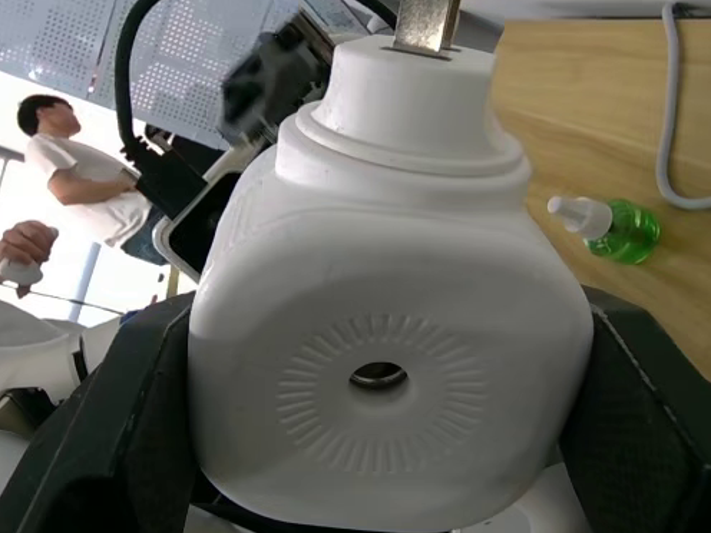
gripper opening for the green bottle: 39 millimeters
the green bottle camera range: 391 millimeters
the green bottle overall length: 83 millimeters
